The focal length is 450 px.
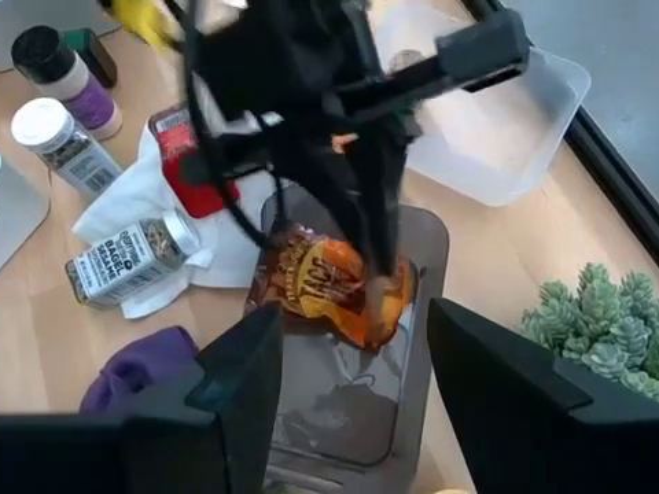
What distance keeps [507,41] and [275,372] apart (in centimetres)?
15.9

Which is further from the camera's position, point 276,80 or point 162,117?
point 162,117

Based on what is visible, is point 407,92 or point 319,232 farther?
point 319,232

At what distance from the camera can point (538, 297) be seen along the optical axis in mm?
384

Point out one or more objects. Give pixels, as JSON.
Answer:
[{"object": "clear tray", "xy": [352, 400]}]

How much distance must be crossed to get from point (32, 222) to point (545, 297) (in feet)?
1.496

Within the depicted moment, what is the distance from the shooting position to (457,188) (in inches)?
16.56

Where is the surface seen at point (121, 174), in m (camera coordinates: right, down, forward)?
(-0.196, -0.068, 0.411)

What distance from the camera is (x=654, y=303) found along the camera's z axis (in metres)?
0.267

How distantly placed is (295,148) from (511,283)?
0.256 metres

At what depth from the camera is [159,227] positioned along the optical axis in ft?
1.244

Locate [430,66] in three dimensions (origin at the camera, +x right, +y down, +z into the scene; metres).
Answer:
(0.044, -0.079, 0.195)

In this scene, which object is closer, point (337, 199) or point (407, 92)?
point (407, 92)

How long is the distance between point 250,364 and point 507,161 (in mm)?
410

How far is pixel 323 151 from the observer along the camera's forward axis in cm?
22.2

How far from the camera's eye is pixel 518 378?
6.9 cm

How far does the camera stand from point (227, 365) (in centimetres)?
7.1

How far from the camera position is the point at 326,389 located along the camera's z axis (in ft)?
1.202
